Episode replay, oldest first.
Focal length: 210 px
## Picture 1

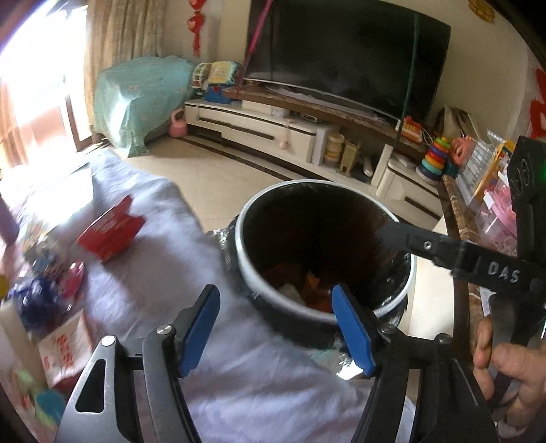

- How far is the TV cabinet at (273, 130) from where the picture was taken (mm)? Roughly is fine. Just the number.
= 1053
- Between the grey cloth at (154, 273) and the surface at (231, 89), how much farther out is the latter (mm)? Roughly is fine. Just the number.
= 908
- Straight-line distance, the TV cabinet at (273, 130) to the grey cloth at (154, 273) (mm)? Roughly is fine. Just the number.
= 1066
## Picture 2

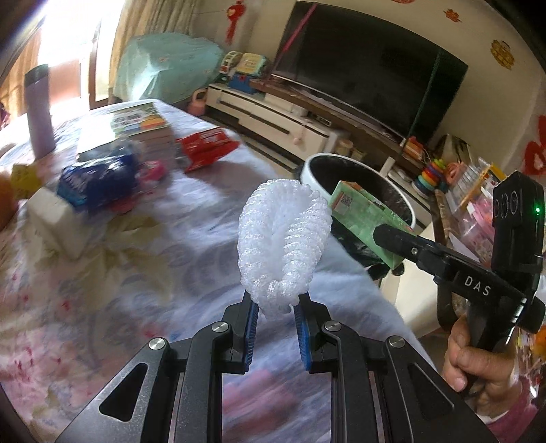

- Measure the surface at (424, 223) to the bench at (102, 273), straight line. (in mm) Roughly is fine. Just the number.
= 1297
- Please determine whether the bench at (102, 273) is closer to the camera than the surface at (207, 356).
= No.
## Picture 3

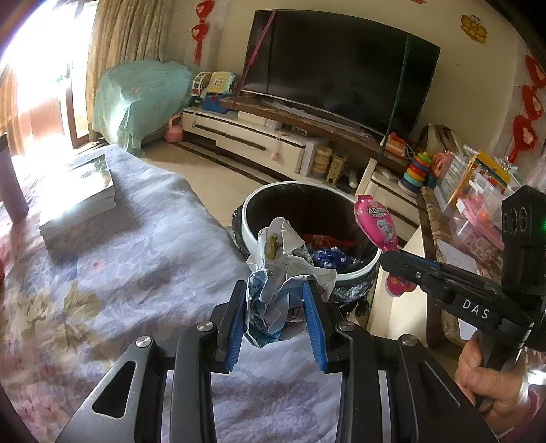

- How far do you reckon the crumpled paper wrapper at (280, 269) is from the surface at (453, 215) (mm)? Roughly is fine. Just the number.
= 754
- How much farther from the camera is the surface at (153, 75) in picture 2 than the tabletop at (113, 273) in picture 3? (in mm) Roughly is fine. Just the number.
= 851
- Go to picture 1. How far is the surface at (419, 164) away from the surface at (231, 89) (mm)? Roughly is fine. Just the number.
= 1158
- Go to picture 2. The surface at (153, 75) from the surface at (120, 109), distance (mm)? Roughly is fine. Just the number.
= 1261
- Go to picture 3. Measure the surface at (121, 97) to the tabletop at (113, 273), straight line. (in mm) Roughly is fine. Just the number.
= 1702
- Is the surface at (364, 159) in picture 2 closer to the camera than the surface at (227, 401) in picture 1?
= No.
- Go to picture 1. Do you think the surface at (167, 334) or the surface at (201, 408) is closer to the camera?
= surface at (167, 334)
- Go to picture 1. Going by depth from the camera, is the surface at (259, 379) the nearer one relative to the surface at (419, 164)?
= Yes.
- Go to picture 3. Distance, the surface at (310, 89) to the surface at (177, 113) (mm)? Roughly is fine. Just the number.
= 1069
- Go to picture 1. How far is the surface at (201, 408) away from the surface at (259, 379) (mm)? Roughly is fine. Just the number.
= 50
